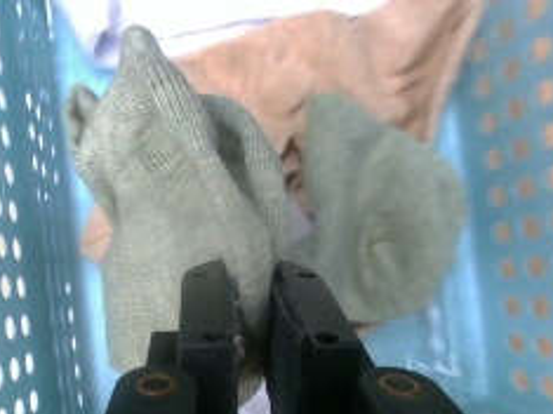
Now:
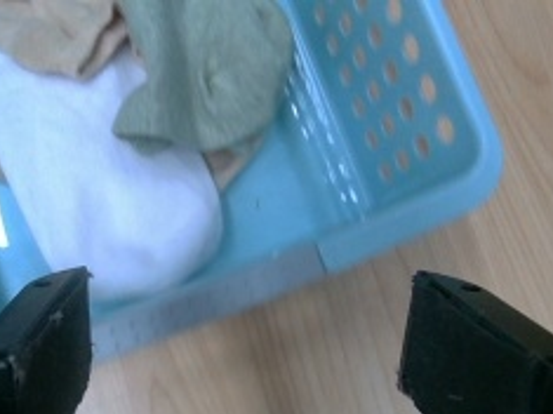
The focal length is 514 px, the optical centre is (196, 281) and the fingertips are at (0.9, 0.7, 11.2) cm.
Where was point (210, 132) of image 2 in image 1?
[358, 305]
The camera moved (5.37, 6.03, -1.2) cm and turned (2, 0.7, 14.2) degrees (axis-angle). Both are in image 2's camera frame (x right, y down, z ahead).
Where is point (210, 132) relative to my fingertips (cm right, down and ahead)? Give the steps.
Match in image 1: (358, 305)
Lens distortion: small
With the camera's turn undone = (358, 305) rotated by (-2, -0.7, -14.2) degrees = (354, 283)
Parallax in y = 283 - 132 = 151 px
Pixels from centre = 283 - 281 = 2 px
Depth = (focal length * move down - pixels from centre * move ahead) / parallax = (514 * 6.03 - 2 * (-1.2)) / 151 = (3099.42 - (-2.4)) / 151 = 3101.82 / 151 = 20.5 cm
Right of the camera = (x - centre x) * depth / focal length = (210 - 196) * 20.5 / 514 = 0.6 cm
Down from the camera = (y - centre y) * depth / focal length = (132 - 281) * 20.5 / 514 = -5.9 cm
Offset = (right, down, depth) - fingertips = (0.6, -5.9, 20.5) - (0.9, 0.7, 11.2) = (-0.3, -6.6, 9.3) cm
Would the fingertips close on that exact spot? no
